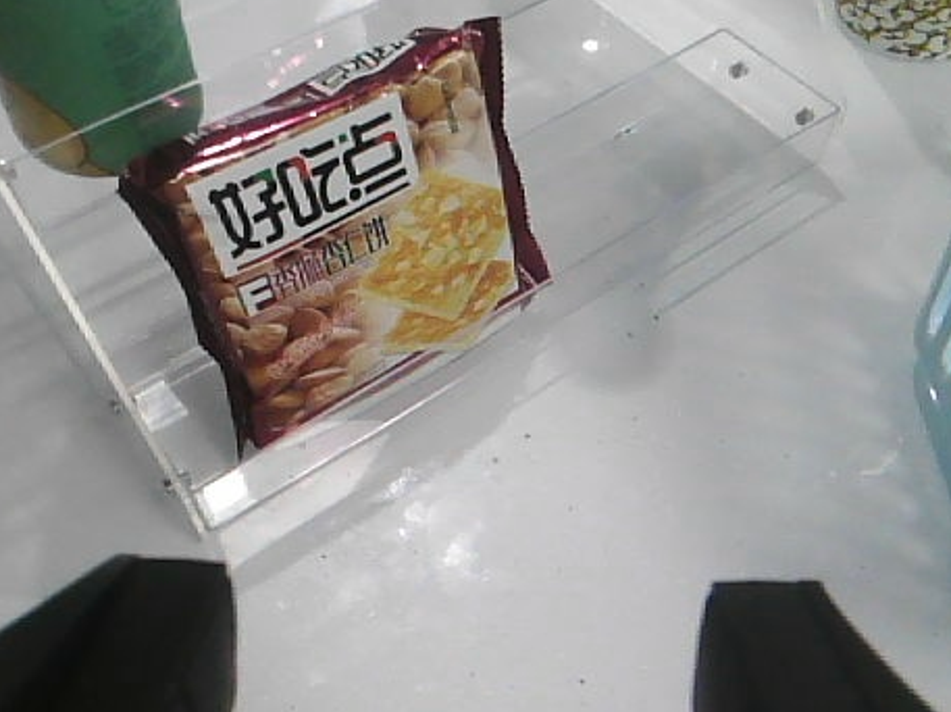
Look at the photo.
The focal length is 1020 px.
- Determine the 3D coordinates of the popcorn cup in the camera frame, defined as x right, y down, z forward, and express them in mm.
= [218, -203, 522]
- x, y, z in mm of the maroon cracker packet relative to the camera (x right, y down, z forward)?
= [-49, -60, 353]
